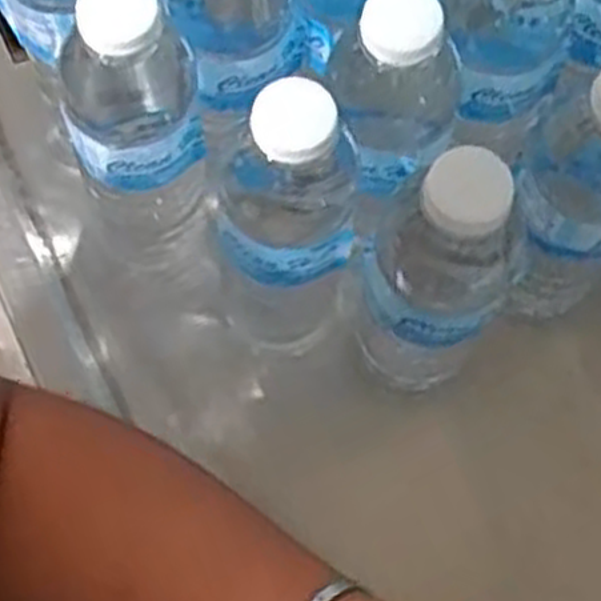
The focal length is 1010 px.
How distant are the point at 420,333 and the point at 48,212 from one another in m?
0.273

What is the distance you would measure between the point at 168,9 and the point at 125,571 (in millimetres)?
249

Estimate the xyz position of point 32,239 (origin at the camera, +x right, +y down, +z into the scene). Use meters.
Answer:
(-0.150, -0.035, 0.565)

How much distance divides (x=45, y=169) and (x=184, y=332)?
137mm

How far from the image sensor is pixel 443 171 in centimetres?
36.1

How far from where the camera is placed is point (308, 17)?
1.489 feet

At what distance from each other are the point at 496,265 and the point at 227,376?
196 millimetres

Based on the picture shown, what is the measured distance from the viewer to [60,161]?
0.593 metres

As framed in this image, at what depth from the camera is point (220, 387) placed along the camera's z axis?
553 mm

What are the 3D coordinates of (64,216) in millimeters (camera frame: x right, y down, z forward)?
(-142, -51, 605)

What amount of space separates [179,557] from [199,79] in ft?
0.707

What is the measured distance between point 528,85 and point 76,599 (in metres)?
0.289

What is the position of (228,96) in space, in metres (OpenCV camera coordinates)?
(-0.034, -0.095, 0.463)

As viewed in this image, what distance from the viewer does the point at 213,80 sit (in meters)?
0.452

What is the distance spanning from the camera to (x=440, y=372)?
1.789 ft

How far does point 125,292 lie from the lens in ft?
1.863

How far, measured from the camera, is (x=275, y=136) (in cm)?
37.1

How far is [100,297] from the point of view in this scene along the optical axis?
56.8 cm
